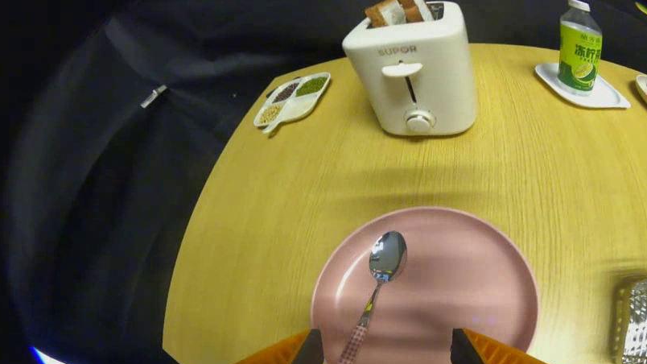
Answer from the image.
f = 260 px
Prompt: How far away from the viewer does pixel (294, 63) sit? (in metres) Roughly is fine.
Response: ~0.68 m

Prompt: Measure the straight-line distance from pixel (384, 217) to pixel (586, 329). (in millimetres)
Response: ~233 mm

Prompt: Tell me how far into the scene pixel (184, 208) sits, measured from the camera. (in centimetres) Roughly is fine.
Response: ~84 cm

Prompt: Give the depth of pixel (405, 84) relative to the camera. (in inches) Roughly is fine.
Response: ~10 in

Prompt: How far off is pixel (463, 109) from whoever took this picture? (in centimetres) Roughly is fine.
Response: ~26 cm

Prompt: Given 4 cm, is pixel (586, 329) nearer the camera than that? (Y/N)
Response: N

